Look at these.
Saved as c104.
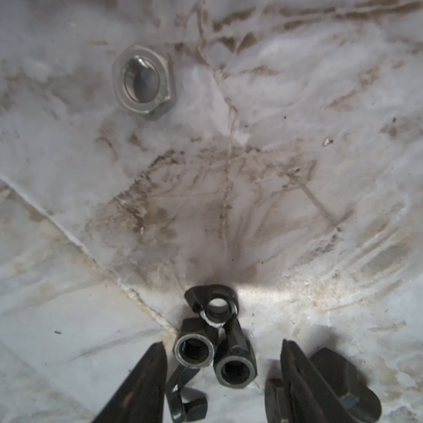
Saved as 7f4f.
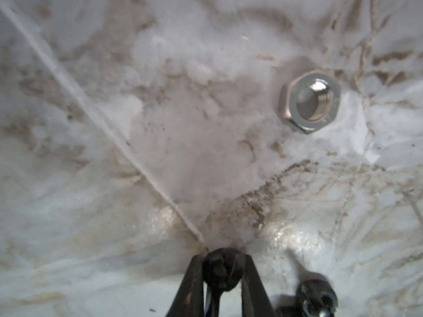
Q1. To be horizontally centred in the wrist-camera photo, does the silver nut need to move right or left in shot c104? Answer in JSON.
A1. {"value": "right"}

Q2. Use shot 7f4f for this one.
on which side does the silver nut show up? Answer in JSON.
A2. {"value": "right"}

